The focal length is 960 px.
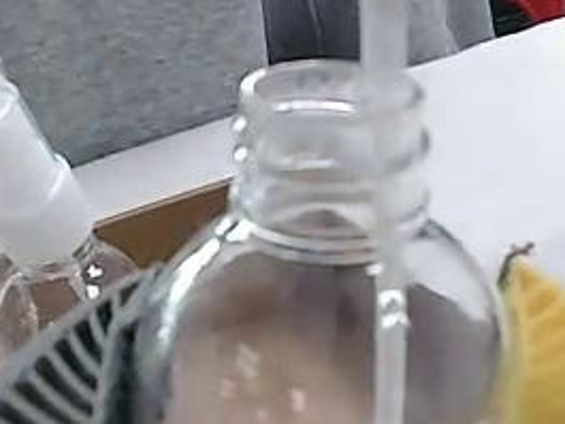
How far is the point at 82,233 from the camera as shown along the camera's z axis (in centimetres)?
23.4

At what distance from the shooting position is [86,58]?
1.587ft

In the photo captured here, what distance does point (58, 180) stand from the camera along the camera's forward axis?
226 millimetres

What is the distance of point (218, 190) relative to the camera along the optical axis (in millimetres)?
363

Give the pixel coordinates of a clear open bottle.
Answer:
[305,422]

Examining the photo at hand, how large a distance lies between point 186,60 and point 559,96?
19.9 cm

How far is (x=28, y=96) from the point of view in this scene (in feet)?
1.566

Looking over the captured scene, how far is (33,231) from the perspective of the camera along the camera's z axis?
22.4cm

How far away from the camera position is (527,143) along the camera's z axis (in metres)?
0.465

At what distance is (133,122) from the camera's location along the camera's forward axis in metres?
0.510

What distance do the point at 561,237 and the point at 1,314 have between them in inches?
9.39

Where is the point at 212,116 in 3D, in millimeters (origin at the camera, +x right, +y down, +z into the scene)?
(-39, -53, 534)

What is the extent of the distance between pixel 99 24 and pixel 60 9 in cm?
2.2

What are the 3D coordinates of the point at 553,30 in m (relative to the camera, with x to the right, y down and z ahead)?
(0.164, -0.110, 0.577)
